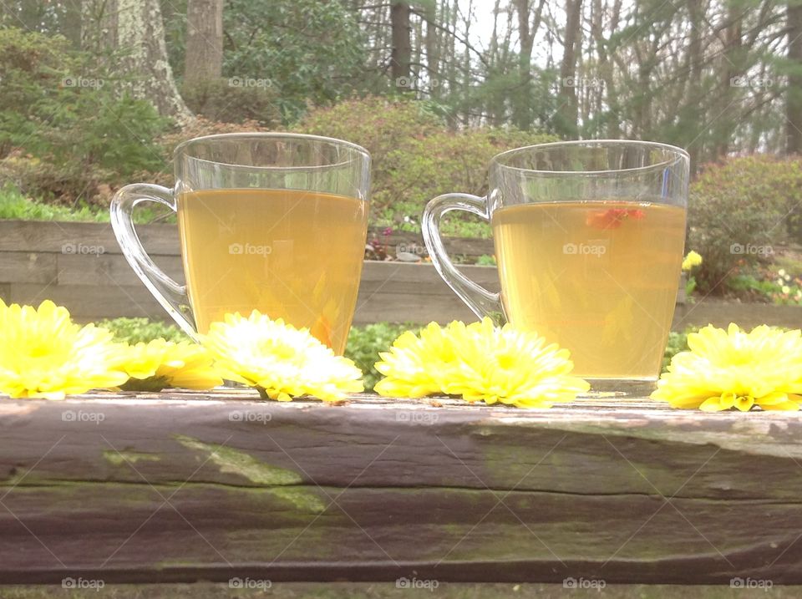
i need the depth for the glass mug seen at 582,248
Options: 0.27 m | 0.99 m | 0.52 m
0.52 m
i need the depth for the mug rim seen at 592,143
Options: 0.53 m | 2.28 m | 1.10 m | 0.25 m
0.53 m
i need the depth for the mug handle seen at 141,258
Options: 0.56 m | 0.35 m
0.56 m
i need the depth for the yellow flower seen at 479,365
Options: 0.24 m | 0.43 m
0.43 m
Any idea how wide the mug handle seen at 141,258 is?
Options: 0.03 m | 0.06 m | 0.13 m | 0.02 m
0.03 m
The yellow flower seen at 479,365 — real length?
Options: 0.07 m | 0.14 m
0.07 m
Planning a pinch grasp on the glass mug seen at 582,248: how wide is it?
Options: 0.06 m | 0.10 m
0.10 m
